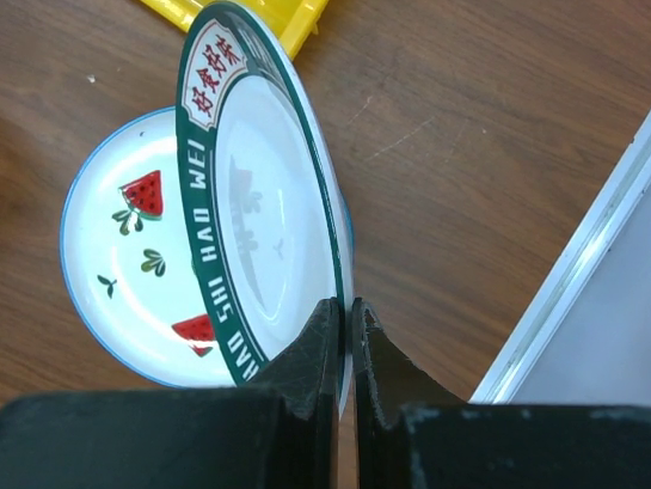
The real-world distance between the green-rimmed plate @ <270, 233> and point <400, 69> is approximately eighteen centimetres.
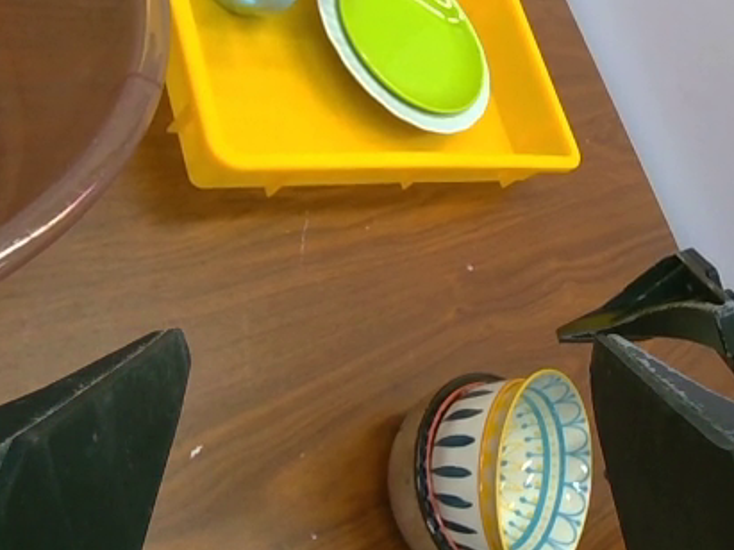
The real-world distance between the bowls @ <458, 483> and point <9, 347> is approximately twenty-four centimetres.
